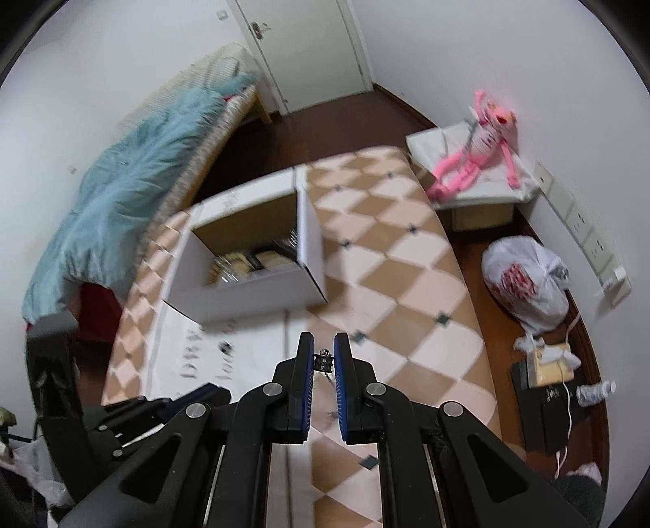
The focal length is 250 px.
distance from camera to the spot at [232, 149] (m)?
It's roughly 1.889 m from the lens.

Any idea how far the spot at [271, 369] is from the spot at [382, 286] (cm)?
Best guess: 14.4 cm.

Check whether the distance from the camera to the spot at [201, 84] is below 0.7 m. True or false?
false

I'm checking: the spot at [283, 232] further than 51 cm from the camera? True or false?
false

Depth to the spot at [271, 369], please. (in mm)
It's roughly 241 mm from the lens.

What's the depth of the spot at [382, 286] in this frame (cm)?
25.7 cm from the camera.

